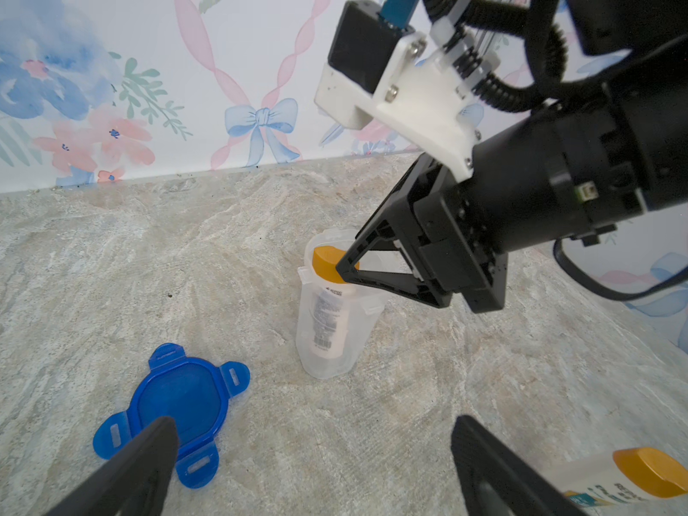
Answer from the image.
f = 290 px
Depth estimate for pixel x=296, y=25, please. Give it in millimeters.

About 463 millimeters from the camera.

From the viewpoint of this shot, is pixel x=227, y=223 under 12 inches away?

No

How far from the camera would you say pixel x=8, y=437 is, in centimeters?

About 21 centimeters from the camera.

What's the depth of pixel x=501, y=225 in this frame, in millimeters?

Its depth is about 145 millimeters.

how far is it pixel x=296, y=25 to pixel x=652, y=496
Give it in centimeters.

About 63 centimeters apart.

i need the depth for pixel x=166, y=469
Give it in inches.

The depth is 3 inches.

